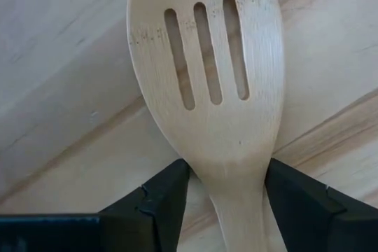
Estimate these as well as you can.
In the wrist camera image, pointing straight at the wooden slotted spatula at (212, 91) requires the gripper to move up.
Measured sideways from the fingers, the position of the wooden slotted spatula at (212, 91) is 8 millimeters left.
